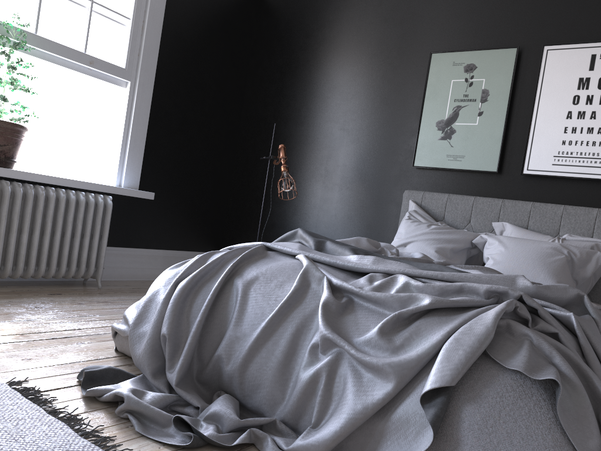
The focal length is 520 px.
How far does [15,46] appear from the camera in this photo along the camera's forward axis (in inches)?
150

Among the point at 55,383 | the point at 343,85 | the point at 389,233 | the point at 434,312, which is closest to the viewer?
the point at 434,312

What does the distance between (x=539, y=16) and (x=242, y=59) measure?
3.23 m

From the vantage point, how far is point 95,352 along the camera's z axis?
2788 mm

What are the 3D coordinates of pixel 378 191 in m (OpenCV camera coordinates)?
(0.76, -0.43, 5.11)

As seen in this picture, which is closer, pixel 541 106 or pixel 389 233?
pixel 541 106

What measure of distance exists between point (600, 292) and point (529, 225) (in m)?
0.70

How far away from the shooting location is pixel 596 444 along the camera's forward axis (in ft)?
5.13

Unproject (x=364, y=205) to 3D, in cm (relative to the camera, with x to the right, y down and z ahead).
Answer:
(64, -31, 519)

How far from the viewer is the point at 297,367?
2.10 m

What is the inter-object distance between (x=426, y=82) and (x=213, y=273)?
320 centimetres

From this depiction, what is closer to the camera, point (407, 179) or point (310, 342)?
point (310, 342)

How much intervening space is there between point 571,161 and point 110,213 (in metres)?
3.84

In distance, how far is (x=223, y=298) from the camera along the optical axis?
241 centimetres

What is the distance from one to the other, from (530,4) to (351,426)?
4.08 m

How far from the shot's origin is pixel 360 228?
17.0 feet

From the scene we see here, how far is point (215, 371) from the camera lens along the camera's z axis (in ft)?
7.44

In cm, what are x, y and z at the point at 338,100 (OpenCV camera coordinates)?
(40, -141, 545)

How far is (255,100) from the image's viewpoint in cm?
613

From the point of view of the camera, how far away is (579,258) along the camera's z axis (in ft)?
11.7

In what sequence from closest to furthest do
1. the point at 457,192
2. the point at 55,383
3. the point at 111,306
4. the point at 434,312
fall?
the point at 434,312
the point at 55,383
the point at 111,306
the point at 457,192

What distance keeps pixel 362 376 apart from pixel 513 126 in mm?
3304
